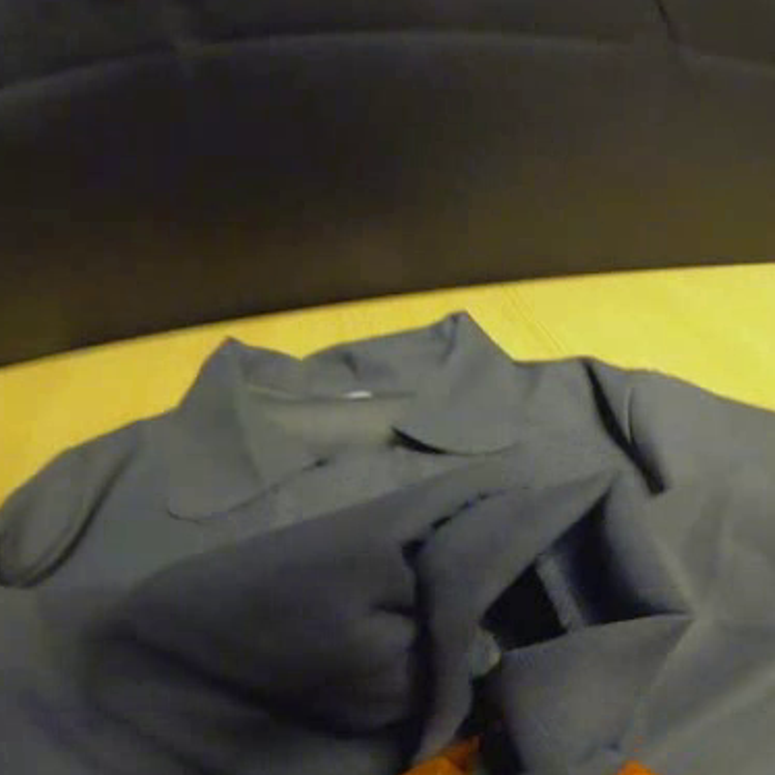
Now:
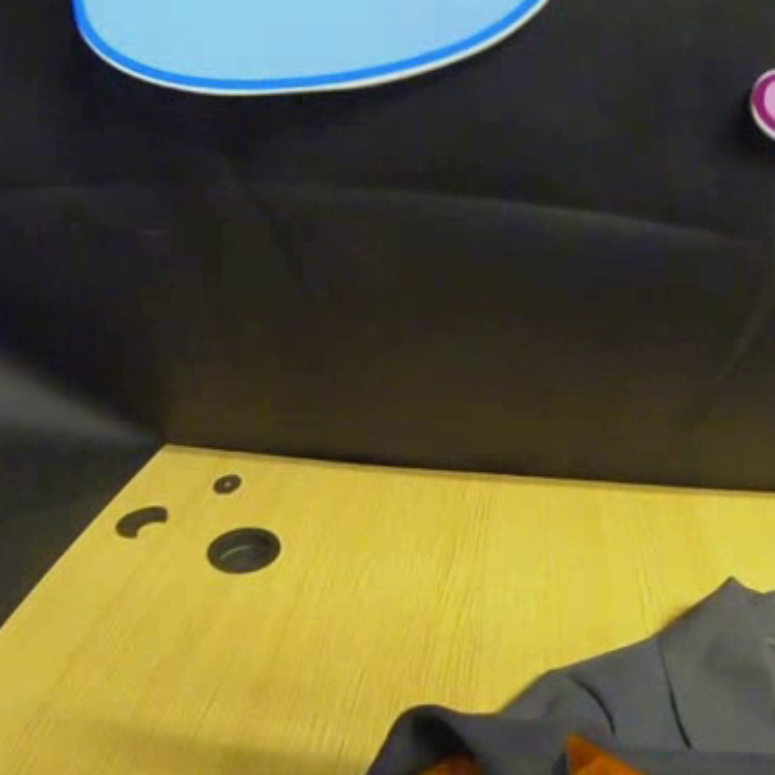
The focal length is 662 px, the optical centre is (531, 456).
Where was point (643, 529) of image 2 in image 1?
[173, 363]
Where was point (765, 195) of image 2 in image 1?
[151, 13]
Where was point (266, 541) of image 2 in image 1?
out of view
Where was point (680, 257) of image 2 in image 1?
[96, 96]
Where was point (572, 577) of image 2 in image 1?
[90, 419]
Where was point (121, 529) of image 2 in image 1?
out of view
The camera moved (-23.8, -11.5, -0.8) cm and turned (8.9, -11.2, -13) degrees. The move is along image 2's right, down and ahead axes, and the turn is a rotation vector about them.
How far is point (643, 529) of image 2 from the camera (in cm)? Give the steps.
Match in image 1: (173, 363)
Lens distortion: too large to triangulate
Depth ~ 48.4 cm
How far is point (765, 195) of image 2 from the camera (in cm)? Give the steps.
Match in image 1: (151, 13)
Lens distortion: too large to triangulate
Depth ~ 34.4 cm
